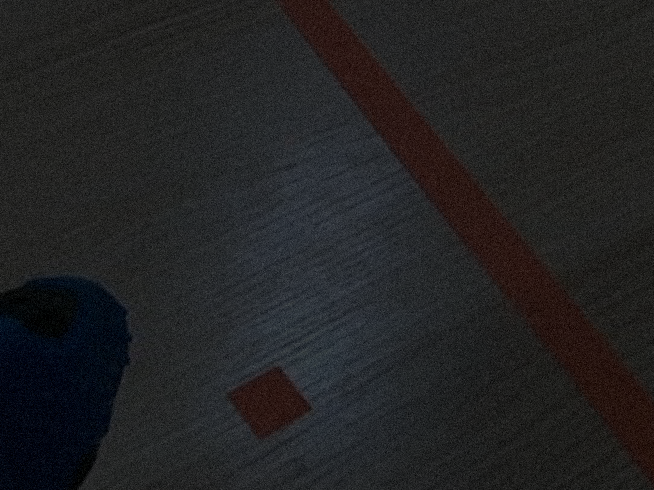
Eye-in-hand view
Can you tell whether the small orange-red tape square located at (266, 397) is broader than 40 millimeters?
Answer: Nope.
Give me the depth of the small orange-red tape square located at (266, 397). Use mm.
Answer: 308 millimeters.
